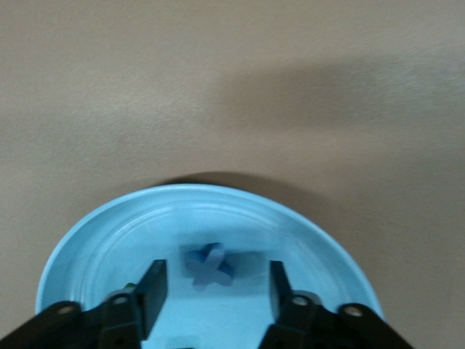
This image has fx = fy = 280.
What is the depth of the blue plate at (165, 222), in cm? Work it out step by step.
Real span ≈ 16.7 cm
Edge pixels: (46, 266), (357, 266)
Span in the image = 357 − 46 = 311 px
Distance = focal length × real span ÷ span in the image = 280 × 16.7 ÷ 311 = 15.0 cm
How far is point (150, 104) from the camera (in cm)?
15.6
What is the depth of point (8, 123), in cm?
16.7
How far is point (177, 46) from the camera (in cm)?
14.8
